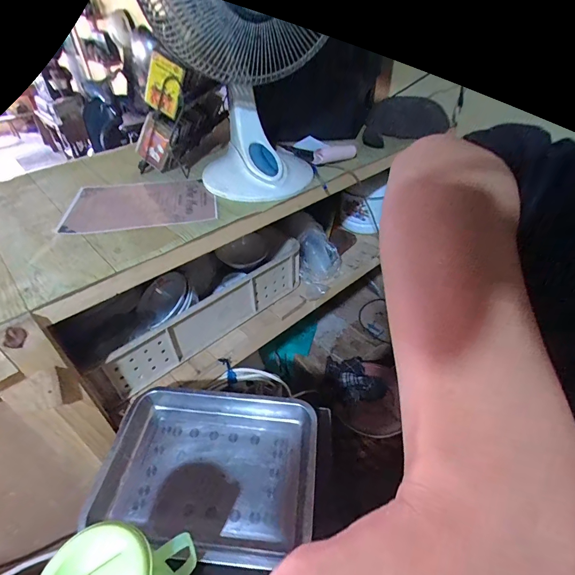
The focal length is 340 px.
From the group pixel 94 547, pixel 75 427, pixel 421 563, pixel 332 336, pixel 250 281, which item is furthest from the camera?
pixel 332 336

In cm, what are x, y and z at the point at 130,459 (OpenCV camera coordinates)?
(-27.8, 30.3, 60.9)

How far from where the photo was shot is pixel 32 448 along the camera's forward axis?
0.609 meters

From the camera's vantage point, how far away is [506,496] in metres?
0.091

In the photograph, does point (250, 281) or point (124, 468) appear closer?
point (124, 468)

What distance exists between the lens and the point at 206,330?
0.886 meters

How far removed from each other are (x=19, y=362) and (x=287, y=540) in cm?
47.9

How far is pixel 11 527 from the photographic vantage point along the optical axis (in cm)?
64.5

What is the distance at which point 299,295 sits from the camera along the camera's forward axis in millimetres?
1011

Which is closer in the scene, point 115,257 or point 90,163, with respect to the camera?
point 115,257

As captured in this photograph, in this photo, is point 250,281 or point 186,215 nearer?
point 186,215

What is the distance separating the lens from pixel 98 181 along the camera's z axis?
85.3 cm

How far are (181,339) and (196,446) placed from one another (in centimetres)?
31.0

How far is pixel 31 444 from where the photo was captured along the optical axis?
0.606 metres

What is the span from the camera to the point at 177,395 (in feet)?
2.202

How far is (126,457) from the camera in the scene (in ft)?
2.000

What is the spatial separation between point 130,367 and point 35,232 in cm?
32.4

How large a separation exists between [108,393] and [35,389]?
0.176m

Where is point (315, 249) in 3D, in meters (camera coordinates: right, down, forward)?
(0.088, -0.119, 1.086)

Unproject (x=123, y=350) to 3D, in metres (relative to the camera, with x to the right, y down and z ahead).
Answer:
(-0.325, 0.126, 0.684)

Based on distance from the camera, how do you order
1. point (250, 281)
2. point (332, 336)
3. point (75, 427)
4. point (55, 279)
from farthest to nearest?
1. point (332, 336)
2. point (250, 281)
3. point (75, 427)
4. point (55, 279)

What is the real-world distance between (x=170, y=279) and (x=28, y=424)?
422 millimetres

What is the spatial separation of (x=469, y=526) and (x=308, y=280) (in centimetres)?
94.3
